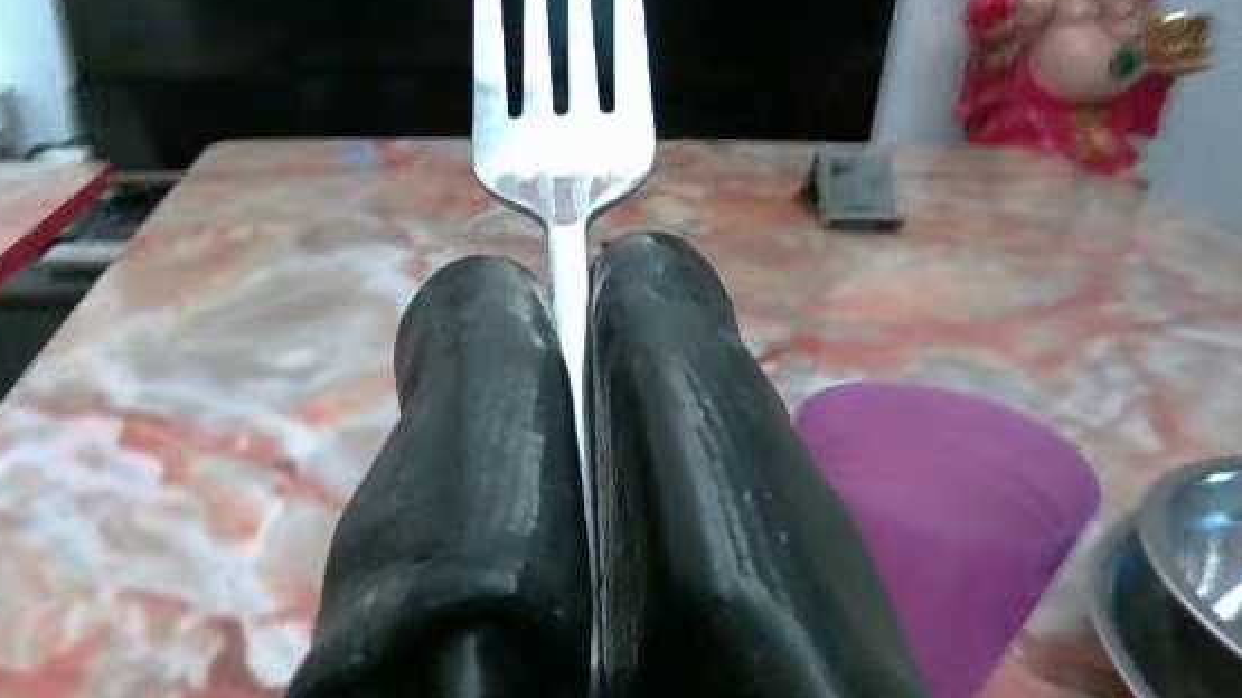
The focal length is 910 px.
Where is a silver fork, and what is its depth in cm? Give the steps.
Pixel: (556, 166)
Edge pixels: (486, 187), (636, 187)
Apparent span = 636 − 486 = 150 px
Physical span ≈ 1.9 cm
Distance from the camera = focal length × physical span ÷ apparent span = 910 × 1.9 ÷ 150 = 11.5 cm
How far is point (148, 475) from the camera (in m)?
0.379
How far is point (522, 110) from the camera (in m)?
0.118
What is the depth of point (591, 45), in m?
0.119
